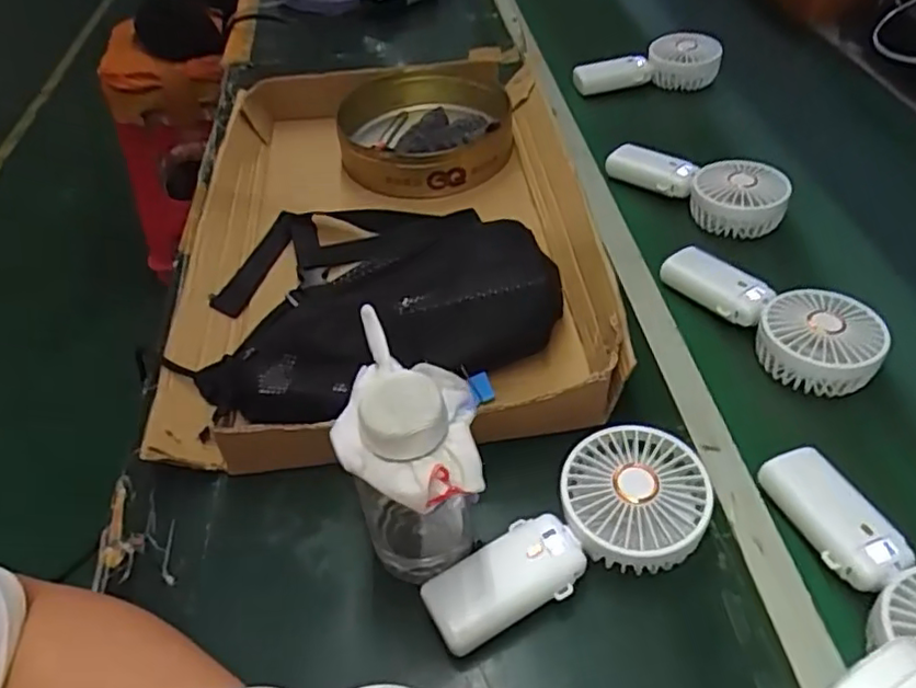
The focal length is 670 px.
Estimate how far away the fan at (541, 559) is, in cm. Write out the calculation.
Endpoints: (425, 604), (703, 464)
True size ≈ 18.8 cm
Size in pixels = √((703 − 425)² + (604 − 464)²) = 311 px
Distance = focal length × true size ÷ size in pixels = 670 × 18.8 ÷ 311 = 40.5 cm
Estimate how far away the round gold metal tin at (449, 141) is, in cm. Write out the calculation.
Endpoints: (337, 135), (512, 135)
True size ≈ 19.9 cm
Size in pixels = 512 − 337 = 175 px
Distance = focal length × true size ÷ size in pixels = 670 × 19.9 ÷ 175 = 76.2 cm
